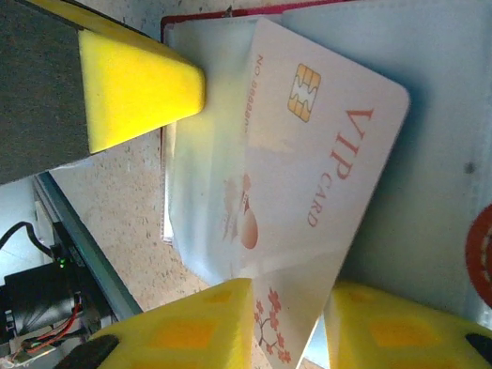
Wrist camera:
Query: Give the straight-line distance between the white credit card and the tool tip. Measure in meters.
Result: 0.046
